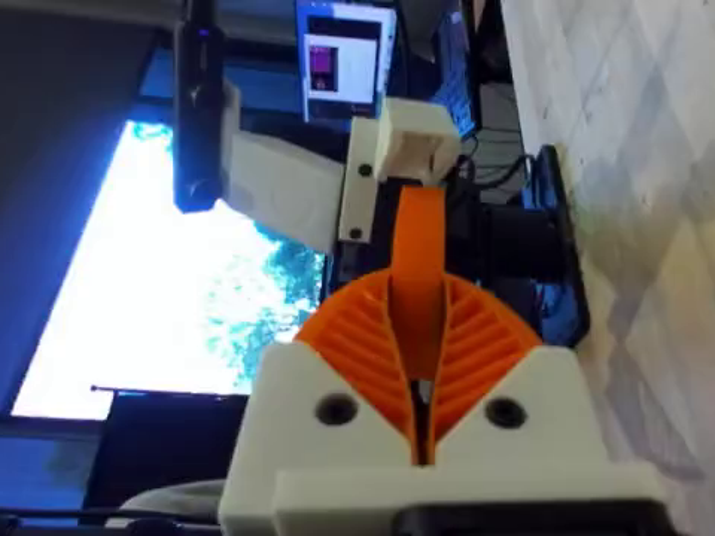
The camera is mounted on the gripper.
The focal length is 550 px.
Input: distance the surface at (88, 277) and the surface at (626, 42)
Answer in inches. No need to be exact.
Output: About 83 in.
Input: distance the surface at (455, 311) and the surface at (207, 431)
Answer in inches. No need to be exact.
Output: About 51 in.
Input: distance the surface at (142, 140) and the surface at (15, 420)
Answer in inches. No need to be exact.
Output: About 45 in.
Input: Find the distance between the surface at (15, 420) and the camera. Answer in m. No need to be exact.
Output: Depth: 1.75 m.
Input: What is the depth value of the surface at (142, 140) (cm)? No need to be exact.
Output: The depth is 231 cm.
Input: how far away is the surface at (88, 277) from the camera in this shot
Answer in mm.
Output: Around 2115 mm.
